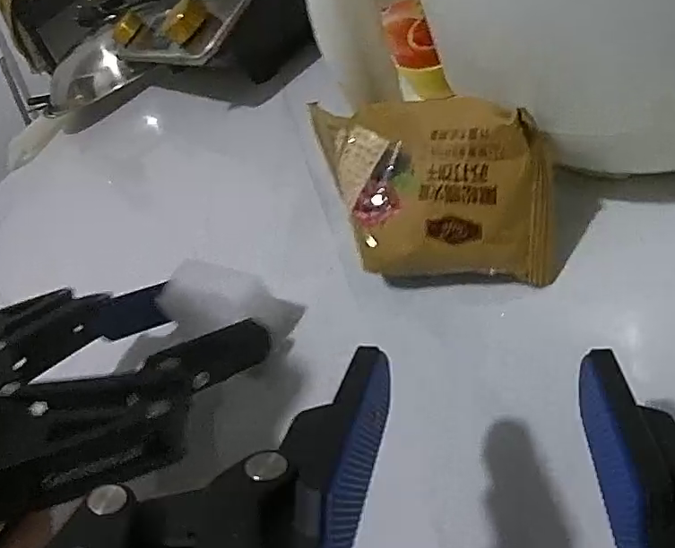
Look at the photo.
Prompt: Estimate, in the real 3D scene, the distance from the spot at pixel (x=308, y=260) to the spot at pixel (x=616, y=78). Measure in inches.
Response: roughly 6.3 in

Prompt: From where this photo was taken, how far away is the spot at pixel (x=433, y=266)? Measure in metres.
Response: Close to 0.196 m.

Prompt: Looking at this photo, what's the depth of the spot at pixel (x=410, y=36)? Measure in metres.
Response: Looks like 0.267 m.

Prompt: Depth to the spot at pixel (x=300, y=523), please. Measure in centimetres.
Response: Maybe 7.7 cm.

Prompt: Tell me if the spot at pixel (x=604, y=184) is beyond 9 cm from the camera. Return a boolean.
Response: True

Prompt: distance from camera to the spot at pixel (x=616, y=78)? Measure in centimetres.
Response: It's roughly 14.0 cm from the lens.

